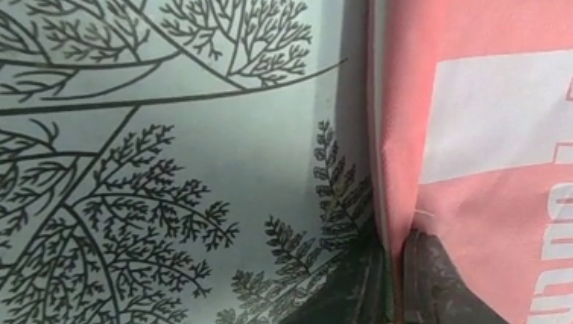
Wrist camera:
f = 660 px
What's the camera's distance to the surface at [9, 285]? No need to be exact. It's roughly 10 cm from the lens.
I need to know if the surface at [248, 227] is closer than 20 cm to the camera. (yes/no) Yes.
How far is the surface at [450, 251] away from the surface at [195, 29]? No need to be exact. Roughly 8 cm in a straight line.
